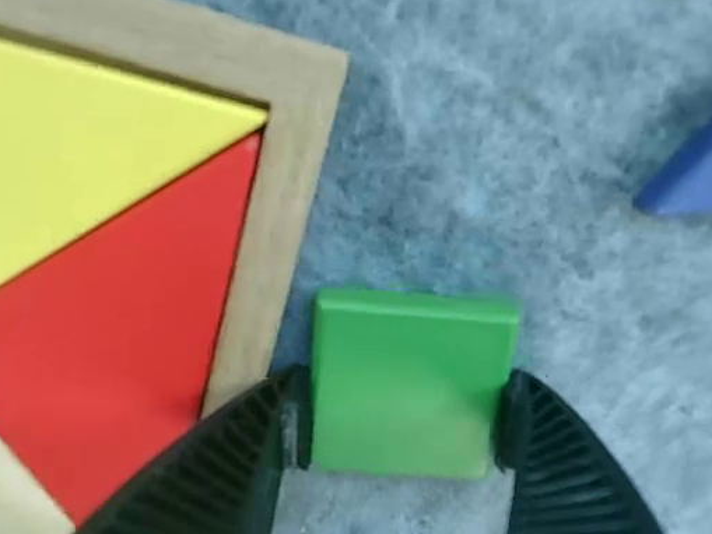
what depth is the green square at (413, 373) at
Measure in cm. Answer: 10.9
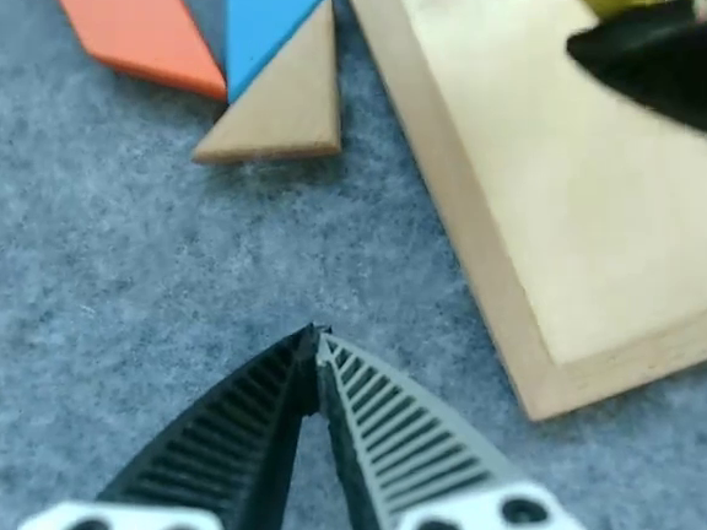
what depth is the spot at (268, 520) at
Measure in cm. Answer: 9.1
